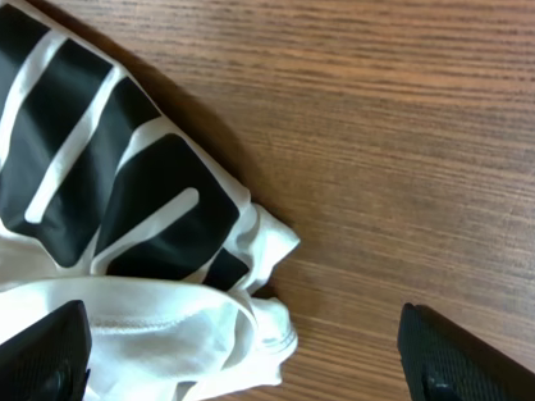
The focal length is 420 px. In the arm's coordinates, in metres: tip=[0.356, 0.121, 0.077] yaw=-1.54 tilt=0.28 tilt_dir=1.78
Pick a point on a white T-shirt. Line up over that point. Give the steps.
White T-shirt: at (40, 199)
Going straight down, the gripper lands at: (313, 161)
Offset right in the image ~ -0.103 m
Offset up in the image ~ -0.013 m
Image right, in the arm's axes = (cos(yaw), sin(yaw)) = (cos(-1.54), sin(-1.54)) = (0.031, -1.000)
Image up, in the arm's axes = (-sin(yaw), cos(yaw)) = (1.000, 0.031)
Move = offset right * image right + offset up * image up = -0.103 * (0.031, -1.000) + (-0.013) * (1.000, 0.031) = (-0.016, 0.103) m
New position = tip + move = (0.356, 0.121) + (-0.016, 0.103) = (0.340, 0.224) m
Length of the move = sqrt((-0.016)**2 + 0.103**2) = 0.104 m
Lined up to begin with (within 0.02 m)? 0.104 >= 0.02, so no
